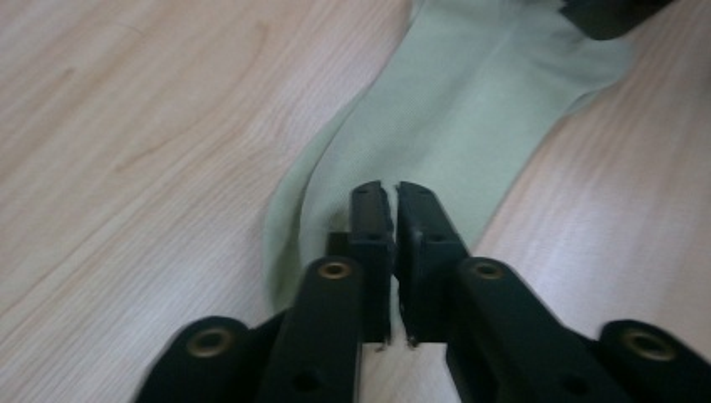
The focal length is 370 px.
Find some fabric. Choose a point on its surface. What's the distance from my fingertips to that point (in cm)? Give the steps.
Where the fingertips would meet: pixel (386, 226), depth ≈ 11.4 cm
Fabric: pixel (495, 68), depth ≈ 16.9 cm
Forward = object depth − fingertip depth = 16.9 − 11.4 = 5.5 cm
Right of the fingertips ≈ 5.5 cm
Down from the fingertips ≈ -7.0 cm
Straight-line distance = √(forward² + right² + down²) = √(5.5² + 5.5² + (-7.0)²) = 10.5 cm
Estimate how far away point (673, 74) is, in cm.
17.4
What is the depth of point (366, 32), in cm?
18.4
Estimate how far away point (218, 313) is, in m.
0.14
